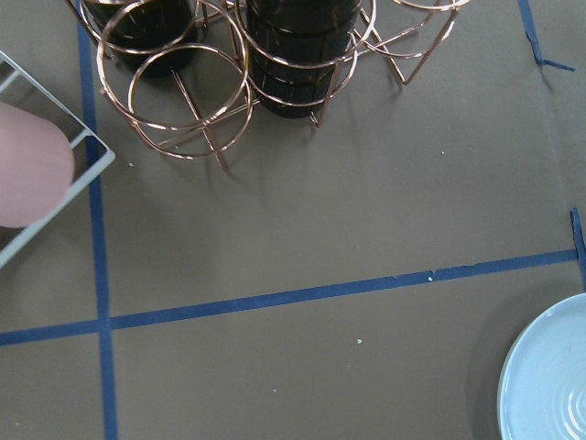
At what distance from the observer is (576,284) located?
0.37 metres

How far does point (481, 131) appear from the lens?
38.0 cm

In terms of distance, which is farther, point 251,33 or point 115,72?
point 115,72

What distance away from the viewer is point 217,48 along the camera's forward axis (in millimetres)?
373

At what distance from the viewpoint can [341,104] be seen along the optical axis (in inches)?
14.75

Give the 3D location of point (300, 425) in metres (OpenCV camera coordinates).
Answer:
(0.006, 0.161, 0.335)

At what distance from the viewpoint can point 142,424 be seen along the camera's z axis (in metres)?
0.33

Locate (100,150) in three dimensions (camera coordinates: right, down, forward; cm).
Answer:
(-16.1, -5.9, 35.5)

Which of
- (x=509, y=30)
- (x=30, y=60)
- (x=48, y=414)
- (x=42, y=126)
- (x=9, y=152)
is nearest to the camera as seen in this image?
(x=9, y=152)

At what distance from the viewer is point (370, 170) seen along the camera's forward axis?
1.207 feet

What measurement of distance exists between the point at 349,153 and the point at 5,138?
24.8 centimetres

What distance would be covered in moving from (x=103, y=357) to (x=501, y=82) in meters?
0.41

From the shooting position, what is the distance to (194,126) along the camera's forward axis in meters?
0.27

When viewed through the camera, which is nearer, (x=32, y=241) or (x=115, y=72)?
(x=32, y=241)

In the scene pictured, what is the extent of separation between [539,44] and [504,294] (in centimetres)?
23.6

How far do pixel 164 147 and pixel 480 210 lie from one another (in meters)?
0.28

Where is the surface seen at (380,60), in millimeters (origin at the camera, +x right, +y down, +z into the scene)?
(79, -146, 383)

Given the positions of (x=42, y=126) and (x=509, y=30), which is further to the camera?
(x=509, y=30)

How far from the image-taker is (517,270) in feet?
1.20

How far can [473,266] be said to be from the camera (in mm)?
362

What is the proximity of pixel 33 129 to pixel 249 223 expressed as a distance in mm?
166

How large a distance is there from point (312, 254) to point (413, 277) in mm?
87

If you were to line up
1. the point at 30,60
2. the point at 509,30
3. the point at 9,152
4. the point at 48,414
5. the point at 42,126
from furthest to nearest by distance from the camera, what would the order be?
the point at 509,30 → the point at 30,60 → the point at 48,414 → the point at 42,126 → the point at 9,152
